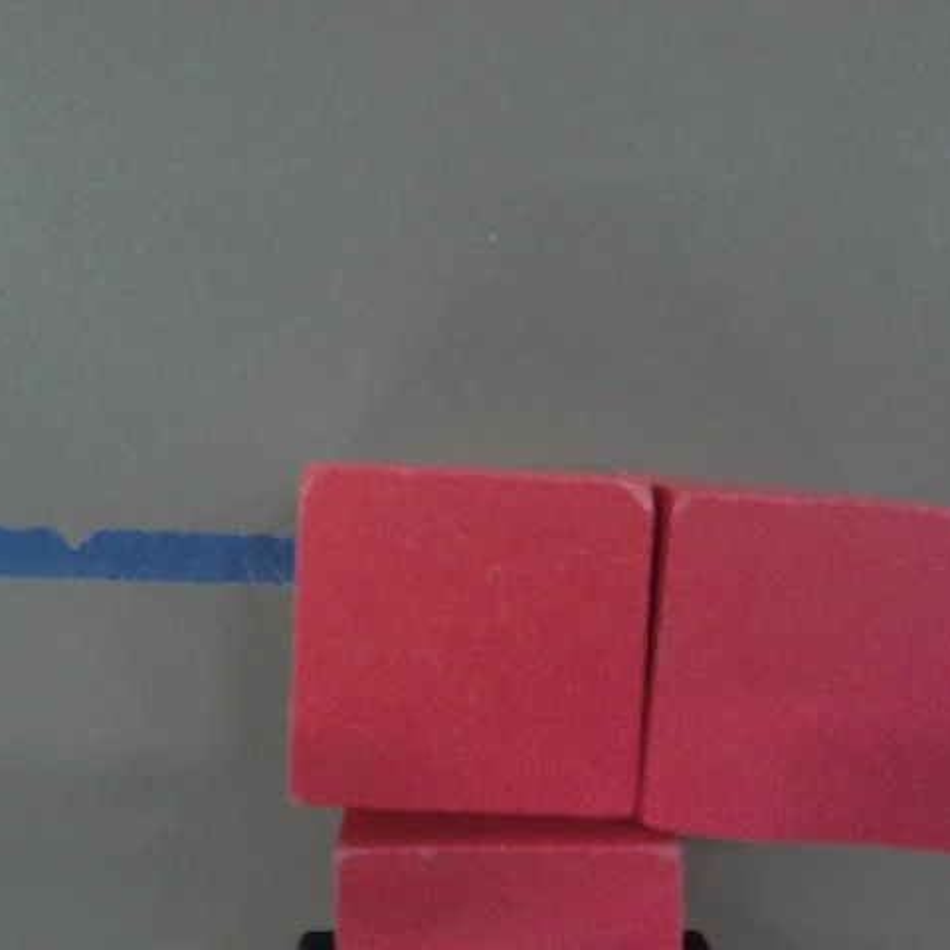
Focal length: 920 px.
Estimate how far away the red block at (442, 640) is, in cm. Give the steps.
Physical span: about 5.0 cm
Edges: (296, 635), (646, 648)
Apparent span = sqrt((646 - 296)^2 + (648 - 635)^2) = 350 px
Depth = focal length * physical span / apparent span = 920 * 5.0 / 350 = 13.1 cm
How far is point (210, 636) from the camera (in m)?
0.18
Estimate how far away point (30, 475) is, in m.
0.18
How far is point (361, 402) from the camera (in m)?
0.18
